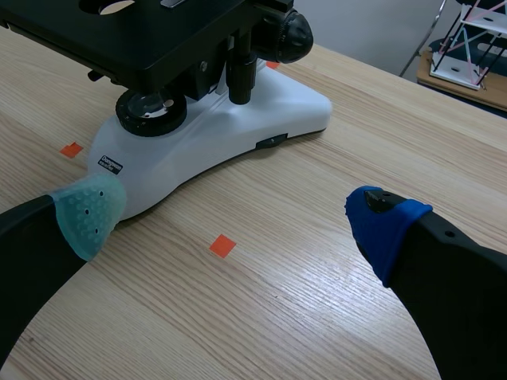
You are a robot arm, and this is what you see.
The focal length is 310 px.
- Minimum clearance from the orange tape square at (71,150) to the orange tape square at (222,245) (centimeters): 20 cm
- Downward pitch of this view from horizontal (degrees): 56°
